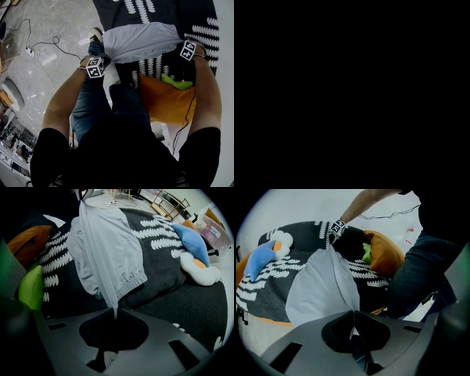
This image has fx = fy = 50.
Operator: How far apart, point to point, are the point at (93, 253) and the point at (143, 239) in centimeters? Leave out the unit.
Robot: 20.7
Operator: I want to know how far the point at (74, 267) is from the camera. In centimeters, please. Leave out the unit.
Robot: 15.1
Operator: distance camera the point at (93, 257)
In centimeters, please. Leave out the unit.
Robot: 12.3
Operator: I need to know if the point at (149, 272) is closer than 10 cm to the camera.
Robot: no
